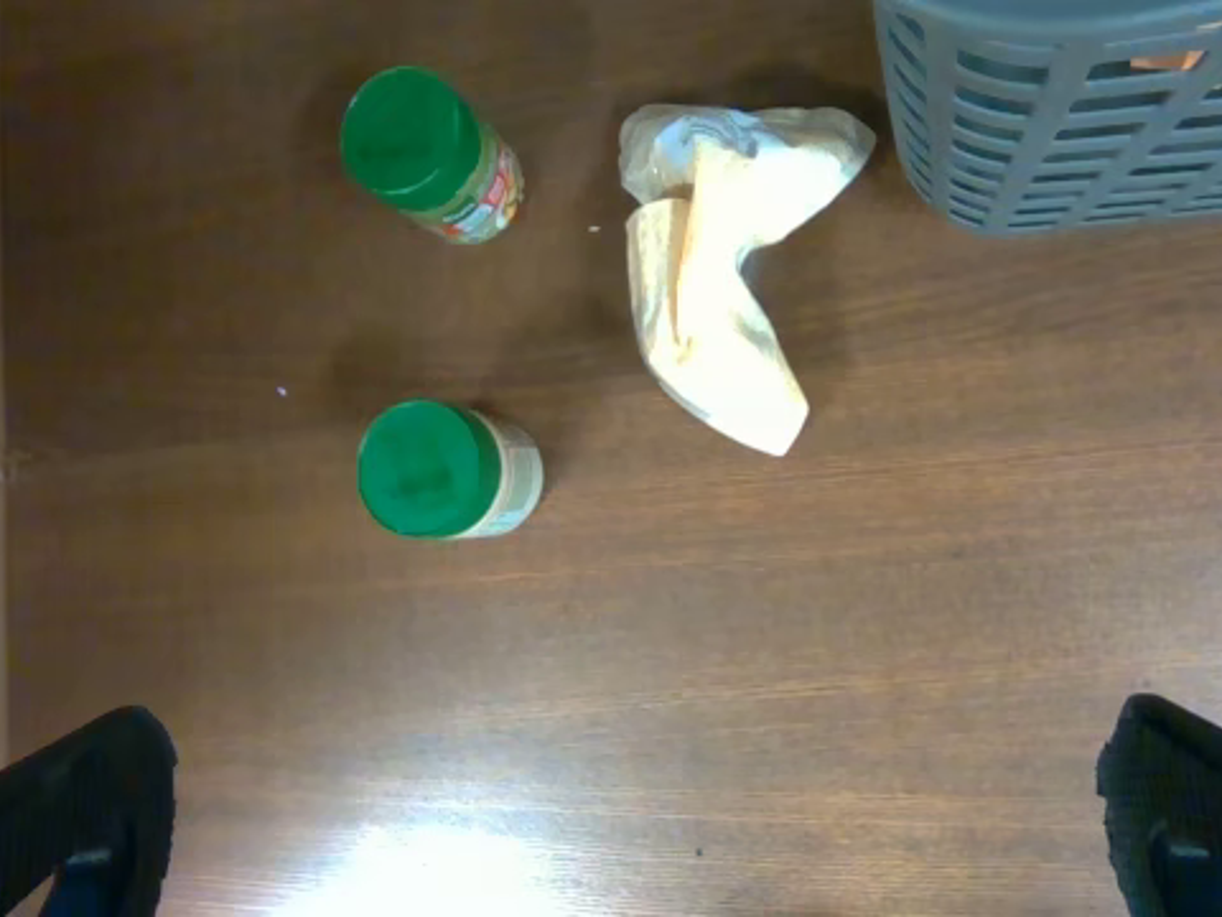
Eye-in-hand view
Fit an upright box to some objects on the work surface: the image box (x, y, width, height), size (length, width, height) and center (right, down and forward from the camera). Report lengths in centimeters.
1. white plastic bag: [619, 104, 257, 352], [16.7, 12.8, 7.3], [4.9, -9.8, 41.3] cm
2. green-capped spice jar: [356, 400, 189, 140], [6.6, 6.2, 8.9], [-7.2, 0.9, 43.6] cm
3. green-capped spice jar: [341, 66, 183, 179], [6.7, 6.2, 8.9], [-8.7, -15.4, 45.3] cm

